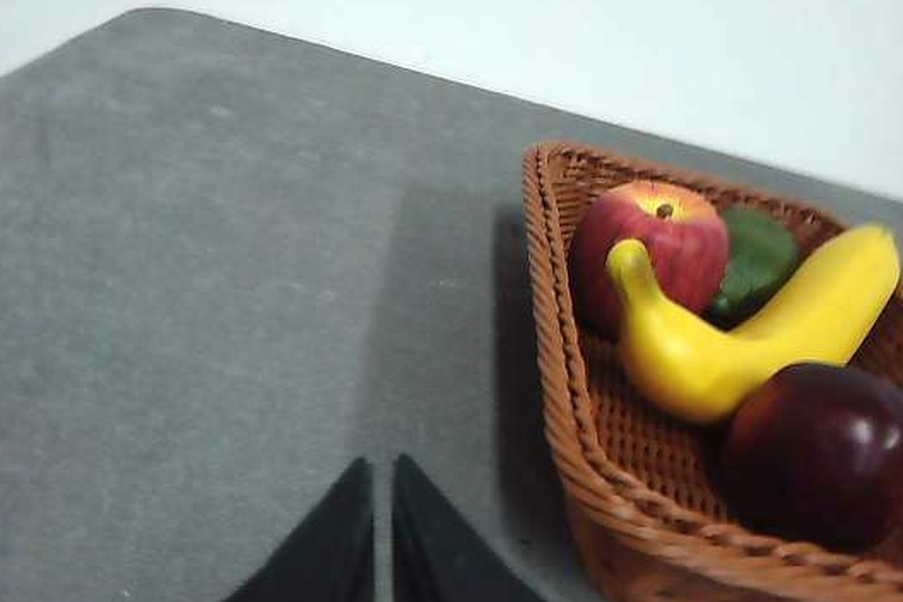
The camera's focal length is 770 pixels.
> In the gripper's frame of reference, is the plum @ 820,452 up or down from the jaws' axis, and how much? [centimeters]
For the arm to point straight at the plum @ 820,452, its up/down shift in the gripper's own frame is 7.1 cm down.
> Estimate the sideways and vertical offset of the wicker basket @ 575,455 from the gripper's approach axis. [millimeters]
It's 54 mm right and 51 mm down in the gripper's frame.
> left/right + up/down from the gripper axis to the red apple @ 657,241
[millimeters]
The sideways and vertical offset from the gripper's axis to the red apple @ 657,241 is 117 mm right and 26 mm down.
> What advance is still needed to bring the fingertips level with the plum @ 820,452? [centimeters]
Roughly 12.2 cm.
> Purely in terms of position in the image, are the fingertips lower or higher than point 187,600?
The fingertips are higher in the image.
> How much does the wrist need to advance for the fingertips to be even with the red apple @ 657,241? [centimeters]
That'd be 21.8 cm.
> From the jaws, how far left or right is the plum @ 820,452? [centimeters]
14.5 cm right, approximately.
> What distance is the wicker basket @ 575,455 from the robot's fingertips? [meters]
approx 0.115 m
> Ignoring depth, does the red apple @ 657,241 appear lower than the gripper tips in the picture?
No.
